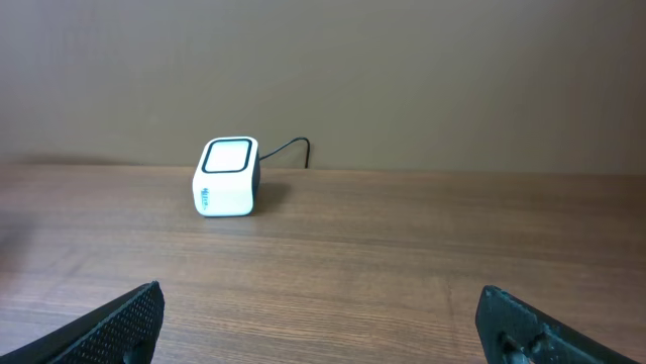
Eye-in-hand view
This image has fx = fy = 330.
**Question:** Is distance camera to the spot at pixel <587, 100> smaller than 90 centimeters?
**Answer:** yes

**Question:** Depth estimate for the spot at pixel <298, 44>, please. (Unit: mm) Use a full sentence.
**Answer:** From the viewpoint of this photo, the spot at pixel <298, 44> is 550 millimeters away.

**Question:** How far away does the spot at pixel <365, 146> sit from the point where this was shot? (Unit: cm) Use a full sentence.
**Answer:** The distance from the camera to the spot at pixel <365, 146> is 61.1 centimeters.

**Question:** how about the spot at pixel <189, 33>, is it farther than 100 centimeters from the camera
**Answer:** no

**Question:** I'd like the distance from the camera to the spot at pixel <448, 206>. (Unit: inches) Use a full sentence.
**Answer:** In this image, the depth of the spot at pixel <448, 206> is roughly 19.2 inches.

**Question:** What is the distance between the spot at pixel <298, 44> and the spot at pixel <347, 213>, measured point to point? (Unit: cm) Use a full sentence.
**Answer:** The Euclidean distance from the spot at pixel <298, 44> to the spot at pixel <347, 213> measures 29.5 centimeters.

